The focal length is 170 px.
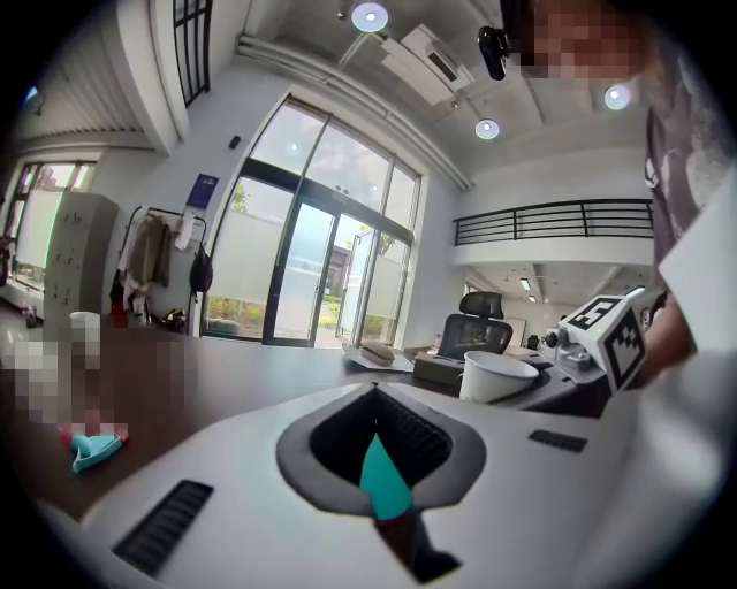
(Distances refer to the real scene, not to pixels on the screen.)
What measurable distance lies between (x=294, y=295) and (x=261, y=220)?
1.226 meters

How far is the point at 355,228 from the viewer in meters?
3.229

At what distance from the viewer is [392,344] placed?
3.683 m

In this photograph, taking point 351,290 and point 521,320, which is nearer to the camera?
point 351,290

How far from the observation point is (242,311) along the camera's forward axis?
215.3 cm

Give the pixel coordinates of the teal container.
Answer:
[385,483]

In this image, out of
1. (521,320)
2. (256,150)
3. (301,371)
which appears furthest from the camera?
(521,320)

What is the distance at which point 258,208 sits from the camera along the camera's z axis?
2127 millimetres

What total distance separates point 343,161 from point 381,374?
11.721ft

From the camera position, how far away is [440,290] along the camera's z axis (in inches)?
157.49

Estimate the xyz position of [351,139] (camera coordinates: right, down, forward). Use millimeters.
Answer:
(-384, -3134, 2780)

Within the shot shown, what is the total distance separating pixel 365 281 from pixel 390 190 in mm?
2090

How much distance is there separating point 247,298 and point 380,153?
12.524 feet

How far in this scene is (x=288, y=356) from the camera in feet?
1.742

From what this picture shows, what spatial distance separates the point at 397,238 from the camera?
11.507ft

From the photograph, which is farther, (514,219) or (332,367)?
(514,219)

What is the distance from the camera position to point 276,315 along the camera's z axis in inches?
95.75

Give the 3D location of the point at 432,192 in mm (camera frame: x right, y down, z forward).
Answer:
(1466, -2467, 3669)
